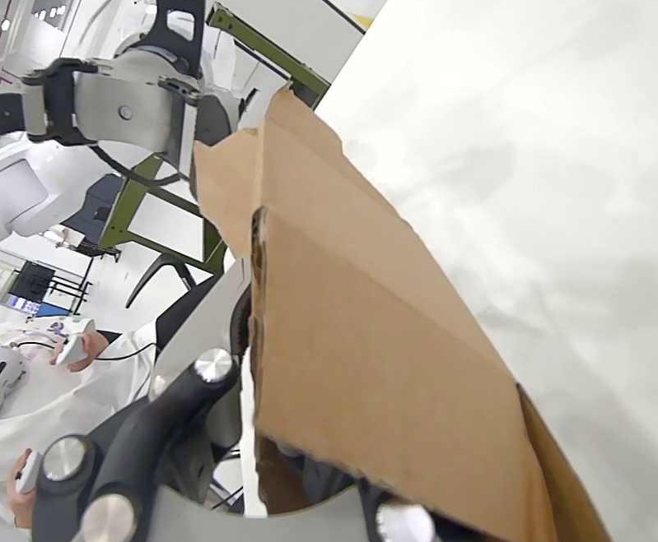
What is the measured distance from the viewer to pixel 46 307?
4.014 m

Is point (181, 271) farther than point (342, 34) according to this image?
No

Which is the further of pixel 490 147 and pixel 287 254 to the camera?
pixel 490 147

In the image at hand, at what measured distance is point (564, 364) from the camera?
0.224 metres

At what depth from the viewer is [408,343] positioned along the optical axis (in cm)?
8.6

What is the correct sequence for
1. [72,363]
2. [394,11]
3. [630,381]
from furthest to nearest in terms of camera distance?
[72,363] > [394,11] > [630,381]

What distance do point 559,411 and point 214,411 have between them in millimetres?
206

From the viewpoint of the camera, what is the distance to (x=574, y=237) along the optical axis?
241mm

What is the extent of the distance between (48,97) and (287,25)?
4.124 feet

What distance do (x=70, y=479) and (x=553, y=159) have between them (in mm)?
301

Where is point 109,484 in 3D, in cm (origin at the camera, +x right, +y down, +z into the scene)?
(-3.5, 3.5, 6.0)

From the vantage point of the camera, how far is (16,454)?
0.690 meters

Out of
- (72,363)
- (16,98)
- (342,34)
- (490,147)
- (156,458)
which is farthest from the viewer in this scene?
(342,34)

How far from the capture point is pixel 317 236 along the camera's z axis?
86 millimetres

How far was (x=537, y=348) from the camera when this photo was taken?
23.9 cm

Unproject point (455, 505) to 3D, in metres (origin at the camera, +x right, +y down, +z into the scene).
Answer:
(0.022, 0.040, 0.071)

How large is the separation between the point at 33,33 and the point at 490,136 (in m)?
7.044

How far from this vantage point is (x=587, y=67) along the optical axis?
0.867 ft

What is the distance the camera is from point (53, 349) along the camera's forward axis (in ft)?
2.736

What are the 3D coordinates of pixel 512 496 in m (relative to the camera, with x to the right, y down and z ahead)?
(0.035, 0.043, 0.079)

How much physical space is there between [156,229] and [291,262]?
1223 millimetres

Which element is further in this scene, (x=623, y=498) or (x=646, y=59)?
(x=646, y=59)

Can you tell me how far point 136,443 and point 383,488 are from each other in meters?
0.043
